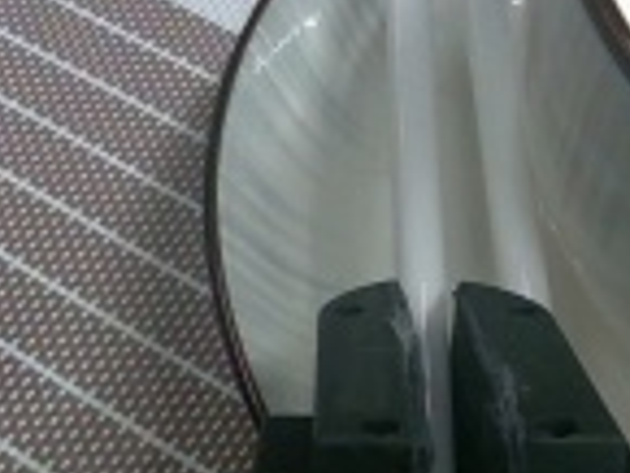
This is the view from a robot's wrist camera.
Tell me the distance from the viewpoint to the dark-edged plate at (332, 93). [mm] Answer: approx. 153 mm
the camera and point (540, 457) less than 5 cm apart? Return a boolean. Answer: false
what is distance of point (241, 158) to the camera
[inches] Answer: approx. 5.2 in
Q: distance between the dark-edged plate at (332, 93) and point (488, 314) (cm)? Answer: approx. 6.4 cm
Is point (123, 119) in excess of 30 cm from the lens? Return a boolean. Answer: false
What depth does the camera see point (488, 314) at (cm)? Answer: approx. 9.8 cm
